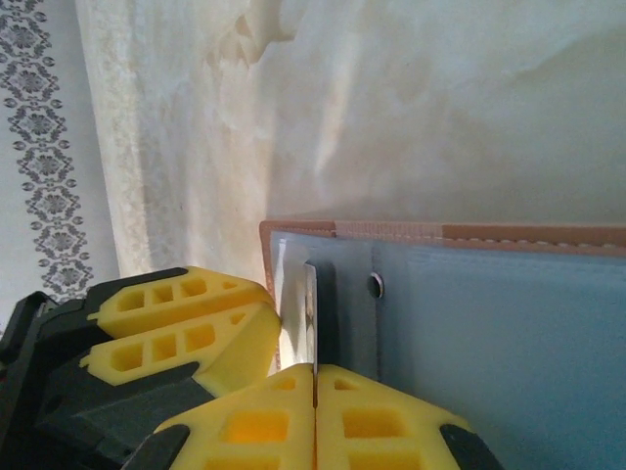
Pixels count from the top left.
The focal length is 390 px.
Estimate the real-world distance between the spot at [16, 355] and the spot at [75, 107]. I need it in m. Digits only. 0.568
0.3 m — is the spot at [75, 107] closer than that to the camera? no
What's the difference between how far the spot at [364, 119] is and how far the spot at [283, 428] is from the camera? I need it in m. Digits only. 0.037
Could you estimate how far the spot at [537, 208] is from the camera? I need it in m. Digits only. 0.073
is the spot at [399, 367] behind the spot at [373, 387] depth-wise yes
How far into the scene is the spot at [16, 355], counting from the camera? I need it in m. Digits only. 0.141
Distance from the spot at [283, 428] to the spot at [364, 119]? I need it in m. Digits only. 0.080
